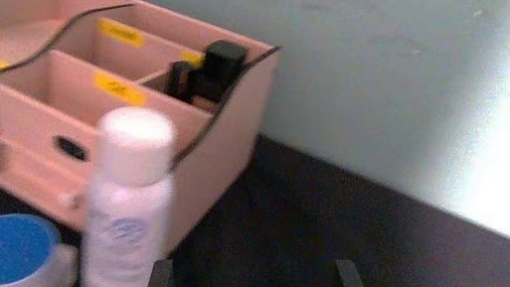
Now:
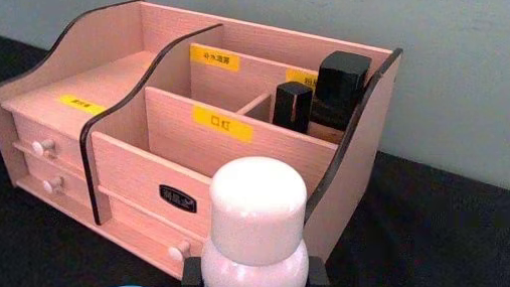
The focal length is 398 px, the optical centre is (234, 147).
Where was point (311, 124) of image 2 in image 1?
[196, 97]
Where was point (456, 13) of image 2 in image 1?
[331, 25]
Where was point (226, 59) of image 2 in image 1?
[130, 35]
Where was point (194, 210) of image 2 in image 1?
[85, 159]
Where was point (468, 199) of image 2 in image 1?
[327, 180]
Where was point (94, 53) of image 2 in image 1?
[3, 13]
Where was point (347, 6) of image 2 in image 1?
[247, 6]
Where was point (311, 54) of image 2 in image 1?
[204, 40]
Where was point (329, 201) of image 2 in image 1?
[200, 160]
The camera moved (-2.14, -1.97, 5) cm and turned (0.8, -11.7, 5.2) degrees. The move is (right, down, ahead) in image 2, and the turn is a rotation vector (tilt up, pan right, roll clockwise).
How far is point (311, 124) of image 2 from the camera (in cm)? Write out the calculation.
Match in image 1: (196, 97)
Lens distortion: small
Corrected for the turn = (196, 97) rotated by (-0.8, 11.7, -5.2) degrees = (273, 103)
Shift in x = 273 − 311 = -38 px
Pixels from centre = 273 − 234 = 39 px
Depth = (focal length × move right − pixels from centre × move ahead) / shift = (398 × (-2.14) − 39 × 5) / (-38) = (-851.72 − 195) / (-38) = -1046.72 / (-38) = 27.5 cm
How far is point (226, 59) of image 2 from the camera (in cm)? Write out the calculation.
Match in image 1: (130, 35)
Lens distortion: small
Corrected for the turn = (130, 35) rotated by (-0.8, 11.7, -5.2) degrees = (205, 51)
Shift in x = 205 − 226 = -21 px
Pixels from centre = 205 − 234 = -29 px
Depth = (focal length × move right − pixels from centre × move ahead) / shift = (398 × (-2.14) − (-29) × 5) / (-21) = (-851.72 − (-145)) / (-21) = -706.72 / (-21) = 33.7 cm
